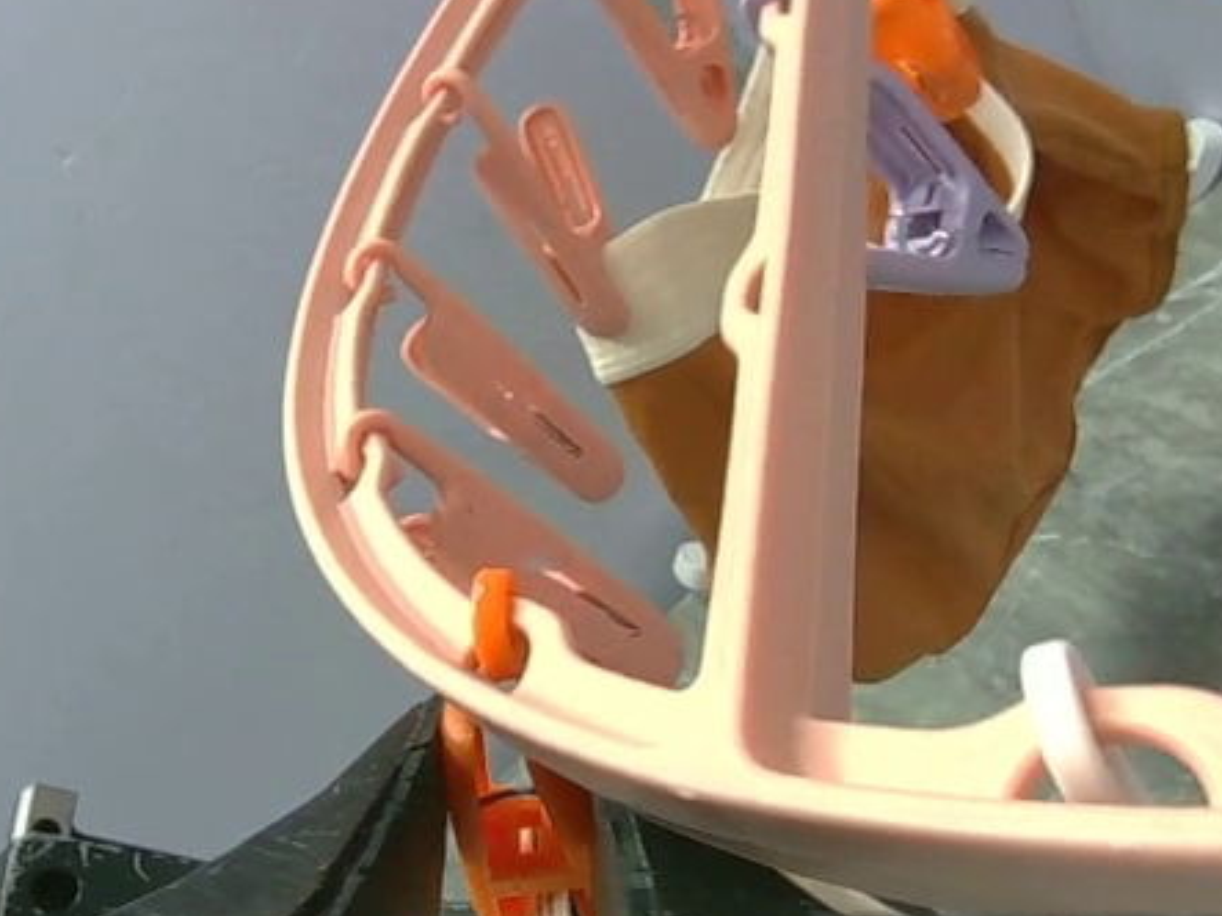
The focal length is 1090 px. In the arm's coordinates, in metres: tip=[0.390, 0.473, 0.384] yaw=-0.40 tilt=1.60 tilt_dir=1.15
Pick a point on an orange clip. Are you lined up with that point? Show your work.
Orange clip: pixel (525, 842)
Spot straight below the gripper: (517, 730)
Offset right in the picture: about -0.003 m
Offset up in the picture: about -0.013 m
Picture right, in the arm's axes = (cos(yaw), sin(yaw)) = (cos(-0.40), sin(-0.40)) = (0.921, -0.389)
Picture up, in the arm's axes = (-sin(yaw), cos(yaw)) = (0.389, 0.921)
Move = offset right * picture right + offset up * picture up = -0.003 * (0.921, -0.389) + (-0.013) * (0.389, 0.921) = (-0.008, -0.011) m
Target = tip + move = (0.390, 0.473) + (-0.008, -0.011) = (0.382, 0.462) m
Length of the move = sqrt((-0.008)^2 + (-0.011)^2) = 0.014 m
Lined up (within 0.02 m)? 0.014 < 0.02, so yes
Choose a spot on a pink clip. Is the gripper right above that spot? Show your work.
Pink clip: pixel (453, 346)
Spot straight below the gripper: (517, 730)
Offset right in the picture: about -0.014 m
Offset up in the picture: about 0.096 m
Picture right, in the arm's axes = (cos(yaw), sin(yaw)) = (cos(-0.40), sin(-0.40)) = (0.921, -0.389)
Picture up, in the arm's axes = (-sin(yaw), cos(yaw)) = (0.389, 0.921)
Move = offset right * picture right + offset up * picture up = -0.014 * (0.921, -0.389) + 0.096 * (0.389, 0.921) = (0.024, 0.094) m
Target = tip + move = (0.390, 0.473) + (0.024, 0.094) = (0.414, 0.567) m
Length of the move = sqrt(0.024^2 + 0.094^2) = 0.097 m
Lined up (within 0.02 m)? 0.097 >= 0.02, so no
